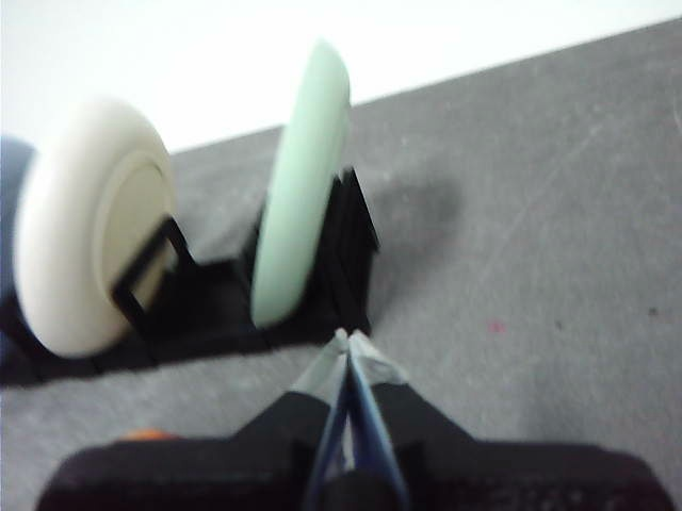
the green plate at (304,176) L/R of the fingertips	Left
the cream plate at (92,224) left/right from fingers	166 millimetres to the left
Aim at the green plate at (304,176) image vertical direction	Up
the green plate at (304,176) depth along approach from the jaw tips	137 millimetres
end effector advance needed to reach the cream plate at (92,224)	184 millimetres
